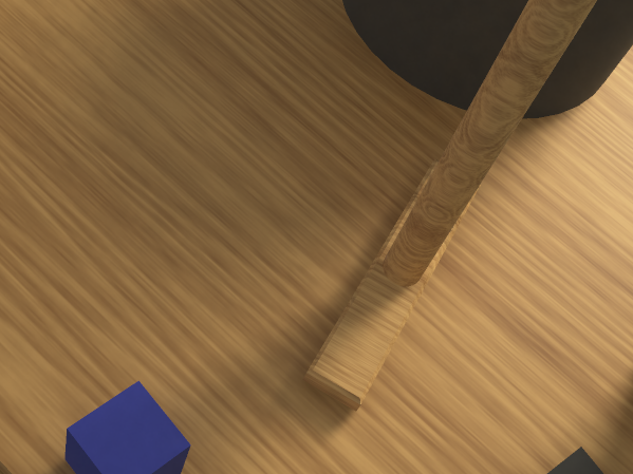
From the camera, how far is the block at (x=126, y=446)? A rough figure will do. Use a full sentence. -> Measured from the camera, the block at (x=126, y=446) is 41 centimeters away.
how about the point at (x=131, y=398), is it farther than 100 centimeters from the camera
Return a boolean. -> false
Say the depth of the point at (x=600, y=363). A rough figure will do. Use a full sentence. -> The distance between the camera and the point at (x=600, y=363) comes out to 53 centimeters.
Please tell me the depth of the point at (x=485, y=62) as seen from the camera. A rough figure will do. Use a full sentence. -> The distance between the camera and the point at (x=485, y=62) comes out to 57 centimeters.
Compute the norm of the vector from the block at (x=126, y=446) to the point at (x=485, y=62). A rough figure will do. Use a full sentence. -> In the real scene, the block at (x=126, y=446) and the point at (x=485, y=62) are separated by 30 centimeters, point to point.
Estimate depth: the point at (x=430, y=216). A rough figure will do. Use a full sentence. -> In this image, the depth of the point at (x=430, y=216) is roughly 46 centimeters.
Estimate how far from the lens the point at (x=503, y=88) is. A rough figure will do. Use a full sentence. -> Judging by eye, the point at (x=503, y=88) is 39 centimeters from the camera.
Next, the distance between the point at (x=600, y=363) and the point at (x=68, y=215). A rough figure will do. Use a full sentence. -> A straight line from the point at (x=600, y=363) to the point at (x=68, y=215) would be 29 centimeters long.
